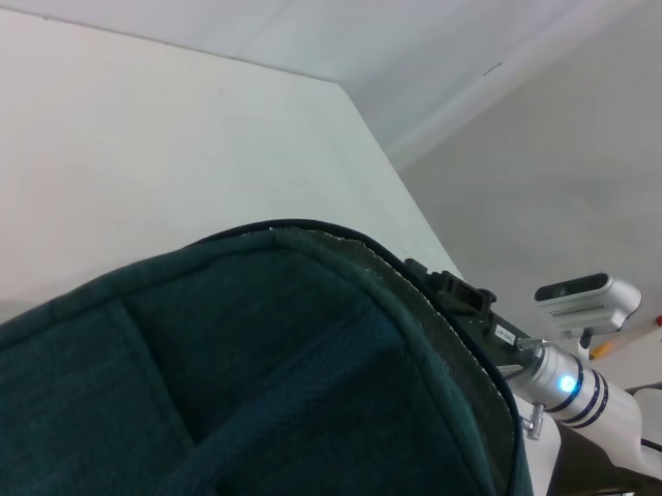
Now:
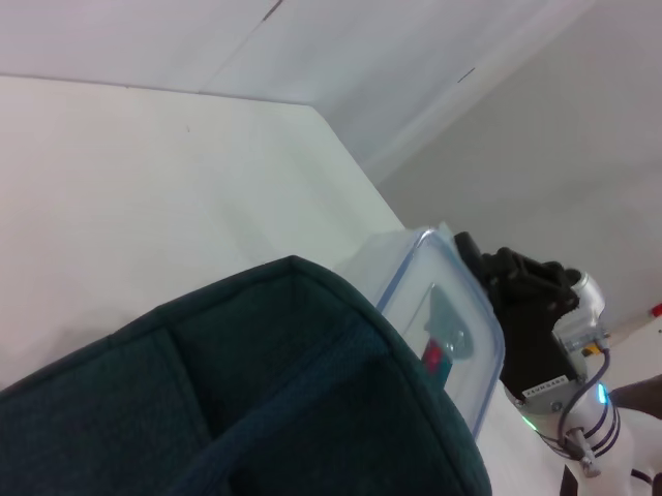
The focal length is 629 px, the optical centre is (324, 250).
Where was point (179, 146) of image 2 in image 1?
[211, 106]
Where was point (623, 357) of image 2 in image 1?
[623, 363]
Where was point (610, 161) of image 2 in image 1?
[628, 167]
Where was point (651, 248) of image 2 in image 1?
[660, 257]
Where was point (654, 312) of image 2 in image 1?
[658, 322]
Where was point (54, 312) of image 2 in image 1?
[89, 242]
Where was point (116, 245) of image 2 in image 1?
[148, 190]
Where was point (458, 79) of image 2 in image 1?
[484, 72]
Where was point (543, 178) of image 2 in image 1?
[559, 179]
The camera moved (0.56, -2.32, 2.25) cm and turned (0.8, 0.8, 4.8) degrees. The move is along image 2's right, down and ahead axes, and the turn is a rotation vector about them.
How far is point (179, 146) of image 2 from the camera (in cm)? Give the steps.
Match in image 1: (211, 106)
Lens distortion: small
With the camera's turn undone = (211, 106) rotated by (-0.8, -0.8, -4.8) degrees = (191, 125)
Parallax in y = 125 − 146 = -21 px
Pixels from centre = 125 − 250 = -125 px
Depth = (focal length × move down − pixels from centre × move ahead) ÷ parallax = (629 × (-2.32) − (-125) × 2.25) ÷ (-21) = (-1459.28 − (-281.25)) ÷ (-21) = -1178.03 ÷ (-21) = 56.1 cm
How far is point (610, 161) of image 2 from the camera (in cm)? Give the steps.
Match in image 1: (628, 167)
Lens distortion: small
With the camera's turn undone = (628, 167) rotated by (-0.8, -0.8, -4.8) degrees = (609, 152)
Parallax in y = 152 − 161 = -9 px, too small to triangulate
Depth ≈ 142.3 cm
